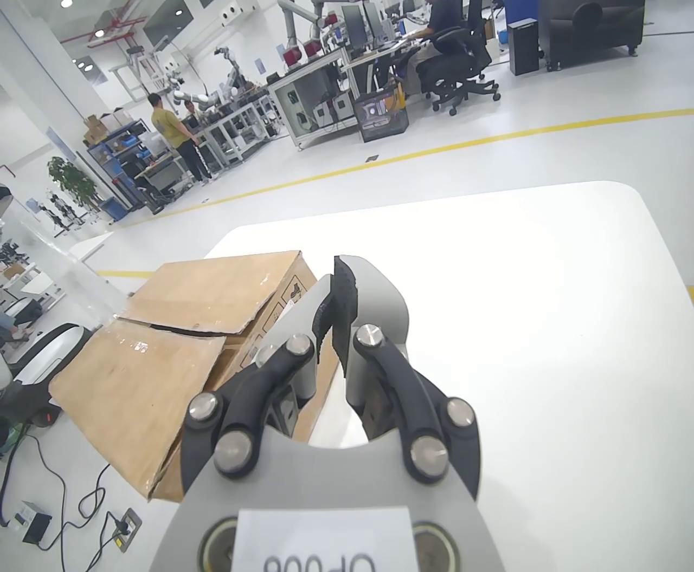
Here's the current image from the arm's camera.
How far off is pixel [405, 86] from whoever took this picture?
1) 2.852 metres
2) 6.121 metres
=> 1) 2.852 metres
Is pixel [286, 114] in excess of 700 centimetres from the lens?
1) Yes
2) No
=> 2) No
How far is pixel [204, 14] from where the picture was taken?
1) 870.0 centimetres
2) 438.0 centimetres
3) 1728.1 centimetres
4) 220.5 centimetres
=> 2) 438.0 centimetres
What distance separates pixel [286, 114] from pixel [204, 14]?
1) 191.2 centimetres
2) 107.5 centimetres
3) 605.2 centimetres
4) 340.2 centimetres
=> 4) 340.2 centimetres
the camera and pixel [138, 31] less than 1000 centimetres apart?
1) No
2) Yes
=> 2) Yes
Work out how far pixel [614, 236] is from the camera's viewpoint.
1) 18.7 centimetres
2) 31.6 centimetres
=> 2) 31.6 centimetres
